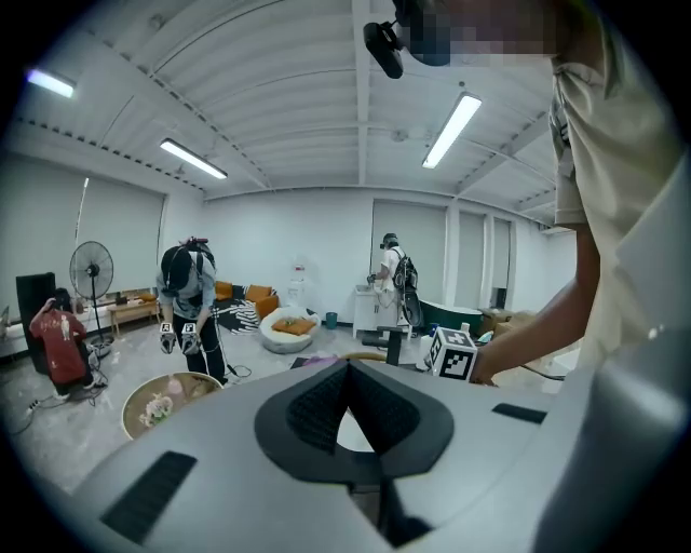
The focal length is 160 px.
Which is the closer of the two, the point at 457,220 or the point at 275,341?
the point at 275,341

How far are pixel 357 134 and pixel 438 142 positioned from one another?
1042 millimetres

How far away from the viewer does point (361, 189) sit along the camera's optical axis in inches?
118.22

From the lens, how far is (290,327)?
213.5 centimetres

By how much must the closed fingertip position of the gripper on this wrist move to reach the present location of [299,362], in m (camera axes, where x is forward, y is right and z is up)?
(0.521, -0.199, -0.304)

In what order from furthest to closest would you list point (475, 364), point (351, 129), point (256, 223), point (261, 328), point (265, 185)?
point (256, 223)
point (265, 185)
point (261, 328)
point (351, 129)
point (475, 364)

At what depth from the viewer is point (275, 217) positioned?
3.148m

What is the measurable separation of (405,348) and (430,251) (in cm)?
196.6

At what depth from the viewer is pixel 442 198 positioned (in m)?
2.892

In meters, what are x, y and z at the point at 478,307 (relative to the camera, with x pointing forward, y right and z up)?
(2.915, 2.910, -0.633)

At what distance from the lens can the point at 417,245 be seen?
307.6cm

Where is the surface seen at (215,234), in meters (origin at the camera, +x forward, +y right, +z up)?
(3.264, -3.137, 1.053)

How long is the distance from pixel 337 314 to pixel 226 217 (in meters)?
3.434

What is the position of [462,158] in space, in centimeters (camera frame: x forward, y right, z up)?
(181.8, 180.0, 183.7)

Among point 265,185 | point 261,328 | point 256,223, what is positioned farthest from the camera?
point 256,223

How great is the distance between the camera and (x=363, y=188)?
299.8 centimetres

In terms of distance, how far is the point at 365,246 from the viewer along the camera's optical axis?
307.5 cm

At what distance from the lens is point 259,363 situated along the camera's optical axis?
1767 mm

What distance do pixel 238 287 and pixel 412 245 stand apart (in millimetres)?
3844

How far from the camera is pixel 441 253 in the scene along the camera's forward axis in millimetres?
3036

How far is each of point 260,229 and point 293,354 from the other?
2622 mm

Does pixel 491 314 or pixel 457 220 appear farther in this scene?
pixel 457 220

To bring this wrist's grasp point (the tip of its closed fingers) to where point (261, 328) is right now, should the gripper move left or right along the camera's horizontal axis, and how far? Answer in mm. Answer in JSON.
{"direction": "left", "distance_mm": 1242}

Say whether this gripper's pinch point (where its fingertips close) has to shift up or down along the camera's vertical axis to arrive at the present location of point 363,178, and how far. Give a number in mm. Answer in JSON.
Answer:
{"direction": "up", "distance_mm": 1805}

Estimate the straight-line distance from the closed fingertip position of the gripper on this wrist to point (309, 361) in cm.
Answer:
56.5

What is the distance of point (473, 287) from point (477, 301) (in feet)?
1.107
